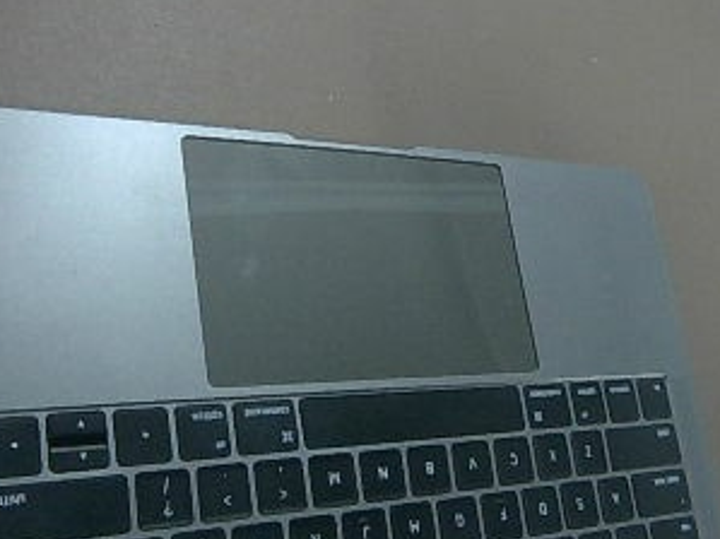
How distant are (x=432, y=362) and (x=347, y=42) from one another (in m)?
0.13

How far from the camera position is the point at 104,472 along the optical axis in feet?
1.07

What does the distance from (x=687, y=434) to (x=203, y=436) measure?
8.46 inches

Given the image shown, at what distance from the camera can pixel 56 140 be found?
349 mm

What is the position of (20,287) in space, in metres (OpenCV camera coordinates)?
(-0.098, 0.005, 0.330)

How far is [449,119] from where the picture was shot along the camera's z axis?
449 millimetres

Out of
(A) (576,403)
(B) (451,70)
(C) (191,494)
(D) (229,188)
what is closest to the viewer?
(C) (191,494)

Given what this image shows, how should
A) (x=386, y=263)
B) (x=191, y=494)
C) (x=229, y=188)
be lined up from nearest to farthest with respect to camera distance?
1. (x=191, y=494)
2. (x=229, y=188)
3. (x=386, y=263)

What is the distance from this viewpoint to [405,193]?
416mm

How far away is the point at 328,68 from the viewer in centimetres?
42.4

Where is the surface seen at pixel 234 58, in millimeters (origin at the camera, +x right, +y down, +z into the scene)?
(-45, -75, 403)

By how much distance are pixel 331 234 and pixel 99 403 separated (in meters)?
0.10

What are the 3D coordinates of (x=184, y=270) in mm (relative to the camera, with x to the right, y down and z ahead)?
(-55, 0, 358)

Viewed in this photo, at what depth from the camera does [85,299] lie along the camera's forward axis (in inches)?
13.34

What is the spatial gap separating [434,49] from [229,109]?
0.339 feet

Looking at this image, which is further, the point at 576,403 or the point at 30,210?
the point at 576,403

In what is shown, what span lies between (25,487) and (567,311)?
219 mm

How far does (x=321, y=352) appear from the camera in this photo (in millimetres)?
375

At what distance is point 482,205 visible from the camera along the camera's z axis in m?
0.43

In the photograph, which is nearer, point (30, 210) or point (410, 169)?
point (30, 210)

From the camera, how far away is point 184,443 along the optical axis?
13.39 inches

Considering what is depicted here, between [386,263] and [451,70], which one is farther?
[451,70]

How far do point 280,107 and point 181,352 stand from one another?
0.10 metres
